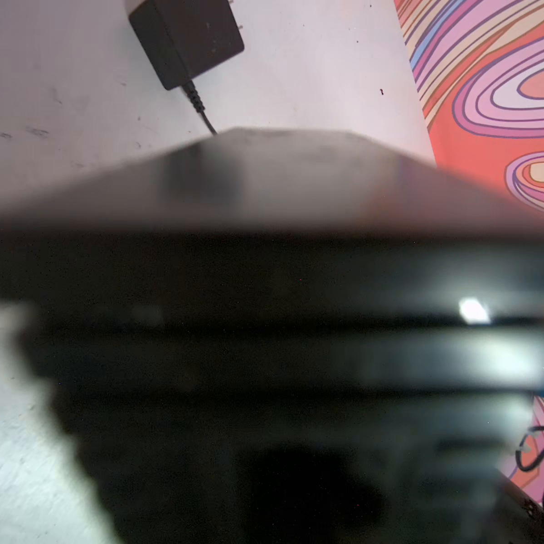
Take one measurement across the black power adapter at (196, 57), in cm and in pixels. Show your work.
Physical size ≈ 5.3 cm
Endpoints: (159, 77), (240, 34)
Apparent size = √((240 − 159)² + (77 − 34)²) = 92 px
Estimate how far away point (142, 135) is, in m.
0.168
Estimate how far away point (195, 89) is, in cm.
17.3
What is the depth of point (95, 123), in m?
0.150
